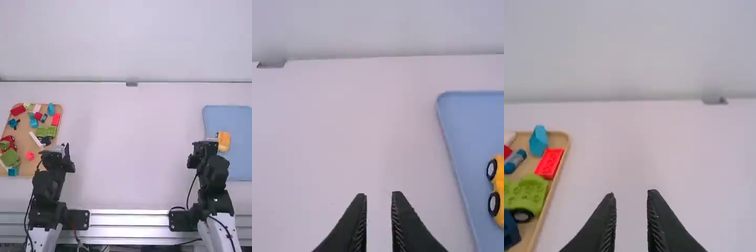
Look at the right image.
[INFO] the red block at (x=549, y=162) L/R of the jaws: left
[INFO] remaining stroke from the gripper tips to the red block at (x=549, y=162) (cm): 21
